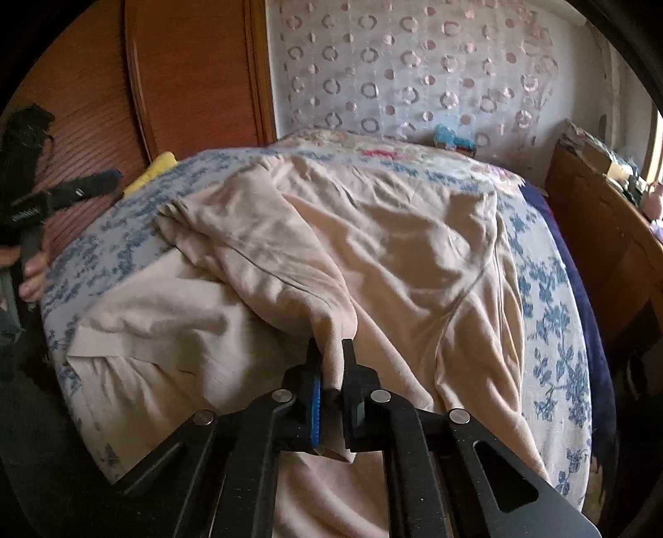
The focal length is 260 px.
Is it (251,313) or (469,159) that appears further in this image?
(469,159)

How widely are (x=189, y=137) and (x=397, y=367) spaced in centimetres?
115.5

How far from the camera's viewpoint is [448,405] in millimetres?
117

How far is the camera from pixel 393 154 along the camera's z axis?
1.123m

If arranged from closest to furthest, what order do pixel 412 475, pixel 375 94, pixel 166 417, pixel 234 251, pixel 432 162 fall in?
pixel 412 475, pixel 166 417, pixel 234 251, pixel 432 162, pixel 375 94

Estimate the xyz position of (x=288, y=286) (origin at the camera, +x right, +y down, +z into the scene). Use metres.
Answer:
(-0.024, 0.001, 0.150)

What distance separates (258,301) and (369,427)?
100 millimetres

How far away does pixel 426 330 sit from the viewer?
150mm

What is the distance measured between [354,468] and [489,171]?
1.399 metres

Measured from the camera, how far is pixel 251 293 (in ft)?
0.499

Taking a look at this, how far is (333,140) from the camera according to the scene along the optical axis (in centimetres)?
126.8

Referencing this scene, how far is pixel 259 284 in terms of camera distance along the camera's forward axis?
0.154 meters

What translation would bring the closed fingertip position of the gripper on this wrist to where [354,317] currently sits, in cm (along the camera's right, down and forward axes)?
(1.2, -1.8, 0.8)

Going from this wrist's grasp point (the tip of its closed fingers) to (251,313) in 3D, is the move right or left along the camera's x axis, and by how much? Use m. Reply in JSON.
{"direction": "left", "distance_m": 0.048}

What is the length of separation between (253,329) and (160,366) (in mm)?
68

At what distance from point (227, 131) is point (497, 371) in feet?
4.362

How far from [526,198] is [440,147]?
34.15 inches

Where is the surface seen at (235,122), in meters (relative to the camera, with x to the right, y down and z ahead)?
(-0.464, -0.796, 1.037)

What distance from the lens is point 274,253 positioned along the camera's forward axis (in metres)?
0.172

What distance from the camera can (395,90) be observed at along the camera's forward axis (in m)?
1.513

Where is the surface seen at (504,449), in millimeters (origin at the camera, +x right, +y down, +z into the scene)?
(49, 46, 49)

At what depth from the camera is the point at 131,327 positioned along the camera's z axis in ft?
0.450

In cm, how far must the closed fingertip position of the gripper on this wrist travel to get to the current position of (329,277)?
4.9

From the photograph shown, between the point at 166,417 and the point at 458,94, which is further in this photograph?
the point at 458,94

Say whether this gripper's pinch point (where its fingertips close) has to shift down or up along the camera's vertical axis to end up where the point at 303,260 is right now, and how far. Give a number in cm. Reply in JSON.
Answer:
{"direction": "up", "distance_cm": 5.2}

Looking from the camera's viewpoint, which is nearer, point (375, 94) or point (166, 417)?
point (166, 417)

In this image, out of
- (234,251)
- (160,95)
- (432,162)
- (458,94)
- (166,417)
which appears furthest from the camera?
(458,94)
